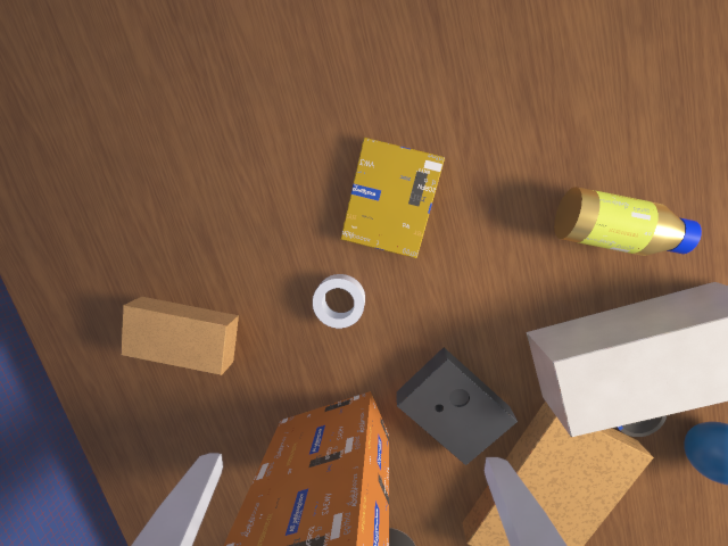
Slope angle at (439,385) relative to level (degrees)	0 deg
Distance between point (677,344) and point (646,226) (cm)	9.9 centimetres
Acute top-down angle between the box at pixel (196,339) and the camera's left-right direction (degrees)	10 deg
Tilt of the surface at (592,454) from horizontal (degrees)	0 deg
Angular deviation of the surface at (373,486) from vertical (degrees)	0 deg
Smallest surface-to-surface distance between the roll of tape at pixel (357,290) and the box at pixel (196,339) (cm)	8.4 centimetres
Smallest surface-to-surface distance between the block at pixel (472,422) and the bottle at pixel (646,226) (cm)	15.0 centimetres
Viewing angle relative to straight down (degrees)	14 deg
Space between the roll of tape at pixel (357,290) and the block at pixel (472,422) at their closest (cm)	8.8 centimetres
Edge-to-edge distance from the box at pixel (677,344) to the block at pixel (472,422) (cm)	3.5 centimetres
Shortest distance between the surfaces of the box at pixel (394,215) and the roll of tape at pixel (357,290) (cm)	3.6 centimetres
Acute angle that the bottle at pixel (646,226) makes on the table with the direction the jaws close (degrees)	10 deg
